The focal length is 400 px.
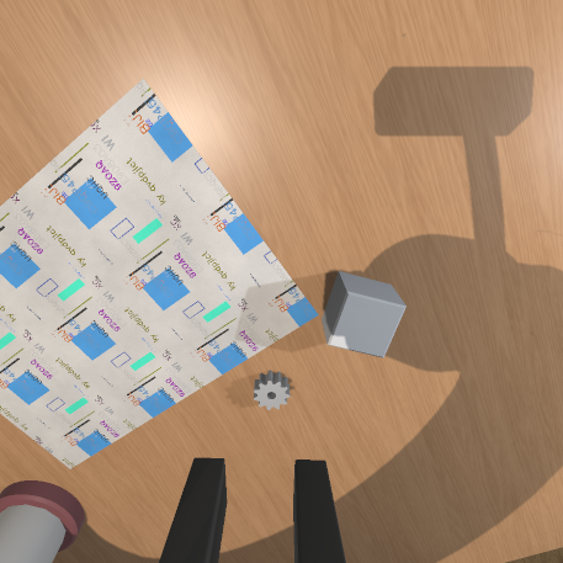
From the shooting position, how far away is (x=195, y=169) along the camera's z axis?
288 millimetres

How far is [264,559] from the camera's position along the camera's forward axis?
1.453ft

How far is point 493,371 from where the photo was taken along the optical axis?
353 mm

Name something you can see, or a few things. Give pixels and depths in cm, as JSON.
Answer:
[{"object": "gear", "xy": [271, 389], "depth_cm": 33.9}, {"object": "block", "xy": [361, 314], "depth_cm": 28.2}]

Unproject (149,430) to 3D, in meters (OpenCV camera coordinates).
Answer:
(-0.126, 0.142, 0.373)

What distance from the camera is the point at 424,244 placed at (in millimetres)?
310

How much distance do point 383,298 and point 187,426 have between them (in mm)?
223

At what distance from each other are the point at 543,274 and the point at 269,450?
287 mm

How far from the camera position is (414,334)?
0.338 meters

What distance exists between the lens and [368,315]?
28.2cm

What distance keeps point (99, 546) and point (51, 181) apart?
0.398 metres

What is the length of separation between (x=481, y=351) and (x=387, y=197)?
163 millimetres

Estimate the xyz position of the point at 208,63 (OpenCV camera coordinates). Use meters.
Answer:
(-0.047, -0.140, 0.265)

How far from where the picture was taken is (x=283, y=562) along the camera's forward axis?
44.5 cm

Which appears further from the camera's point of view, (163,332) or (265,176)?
(163,332)

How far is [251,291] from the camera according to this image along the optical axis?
0.322 m

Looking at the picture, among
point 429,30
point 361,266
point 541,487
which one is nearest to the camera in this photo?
point 429,30

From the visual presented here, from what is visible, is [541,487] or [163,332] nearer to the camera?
[163,332]
